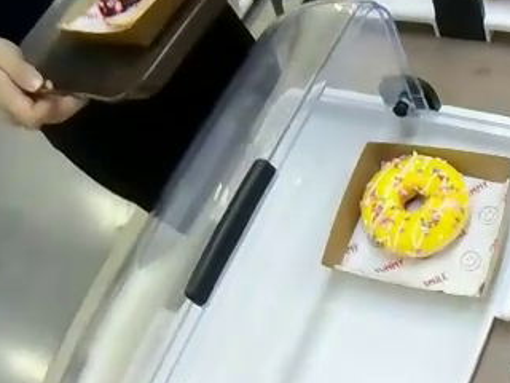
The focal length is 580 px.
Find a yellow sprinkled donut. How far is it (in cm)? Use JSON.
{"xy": [416, 232], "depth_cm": 47.2}
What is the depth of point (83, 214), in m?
2.062
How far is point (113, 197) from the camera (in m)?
2.041
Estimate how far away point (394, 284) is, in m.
0.489
